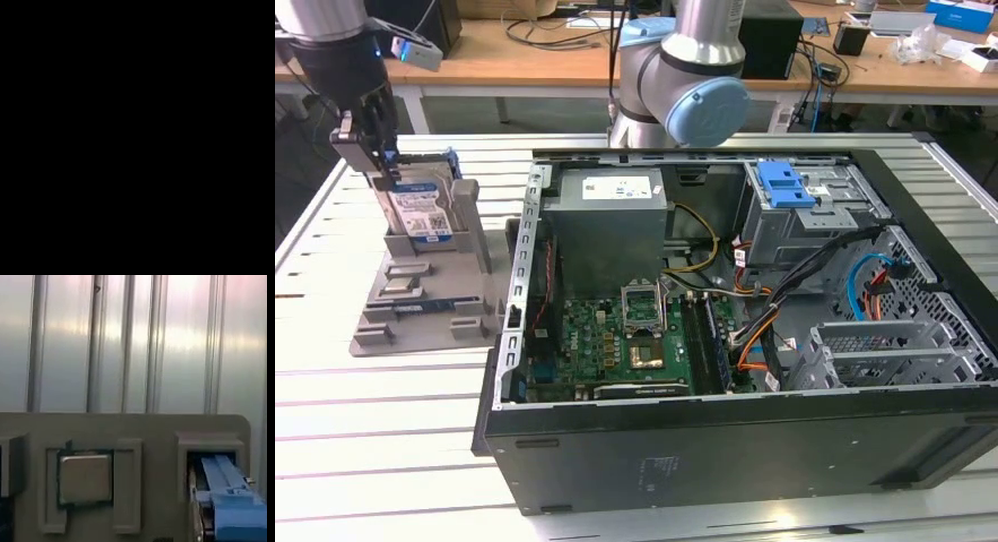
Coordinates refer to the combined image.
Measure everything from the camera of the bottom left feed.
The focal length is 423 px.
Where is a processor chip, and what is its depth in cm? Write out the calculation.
Location: (84, 478)
Edges: (59, 478), (111, 478)
Size in the image = 111 - 59 = 52 px
True size ≈ 3.2 cm
Depth = focal length × true size / size in the image = 423 × 3.2 / 52 = 26.0 cm
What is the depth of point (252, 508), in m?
0.132
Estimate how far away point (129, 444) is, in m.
0.269
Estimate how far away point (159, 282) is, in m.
0.288
